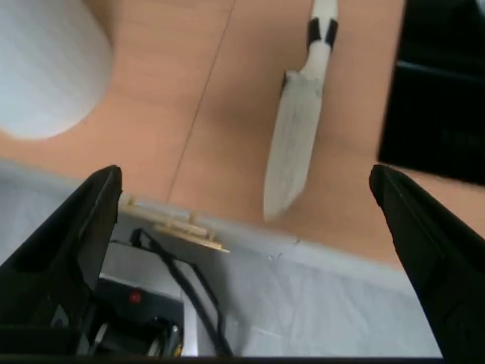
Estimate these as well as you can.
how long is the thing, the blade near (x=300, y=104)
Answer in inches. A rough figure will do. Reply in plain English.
Roughly 6 inches.
